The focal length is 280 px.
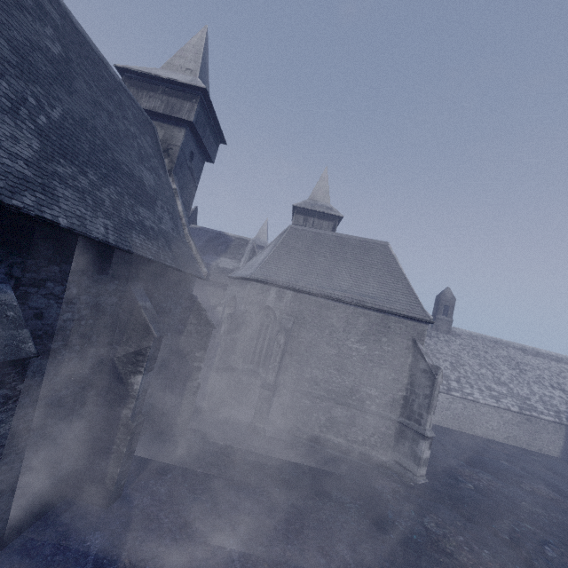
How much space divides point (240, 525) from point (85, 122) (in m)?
12.0

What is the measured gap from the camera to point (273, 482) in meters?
10.8

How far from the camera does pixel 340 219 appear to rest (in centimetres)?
2517

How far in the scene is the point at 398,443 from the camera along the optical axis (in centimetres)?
1384

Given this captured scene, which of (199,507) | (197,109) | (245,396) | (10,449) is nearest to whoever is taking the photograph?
(10,449)

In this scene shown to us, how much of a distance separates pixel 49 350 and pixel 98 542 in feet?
15.9

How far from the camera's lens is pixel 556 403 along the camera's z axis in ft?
84.1

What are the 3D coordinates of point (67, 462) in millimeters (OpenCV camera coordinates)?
(-5683, 4703, 7469)

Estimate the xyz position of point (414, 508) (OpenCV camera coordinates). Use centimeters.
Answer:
(524, 900, 1136)

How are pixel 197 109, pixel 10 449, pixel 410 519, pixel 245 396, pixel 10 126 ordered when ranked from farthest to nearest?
pixel 245 396 > pixel 197 109 > pixel 410 519 > pixel 10 449 > pixel 10 126

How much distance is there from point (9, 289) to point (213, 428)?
1157 cm

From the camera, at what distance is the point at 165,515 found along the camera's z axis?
802 cm

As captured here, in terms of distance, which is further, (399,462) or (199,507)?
(399,462)

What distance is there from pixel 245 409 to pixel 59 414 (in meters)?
10.3

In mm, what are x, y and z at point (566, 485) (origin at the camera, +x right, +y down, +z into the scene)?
(17947, 12819, 18031)

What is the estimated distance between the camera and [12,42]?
5.64m

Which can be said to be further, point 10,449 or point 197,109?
point 197,109

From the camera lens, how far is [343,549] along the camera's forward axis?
8391 mm

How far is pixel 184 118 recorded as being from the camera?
13.1 meters

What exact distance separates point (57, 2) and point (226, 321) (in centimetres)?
1296

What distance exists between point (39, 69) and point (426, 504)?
61.7 feet

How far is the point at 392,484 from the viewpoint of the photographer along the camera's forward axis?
12844mm

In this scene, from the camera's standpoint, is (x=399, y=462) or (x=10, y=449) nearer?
(x=10, y=449)
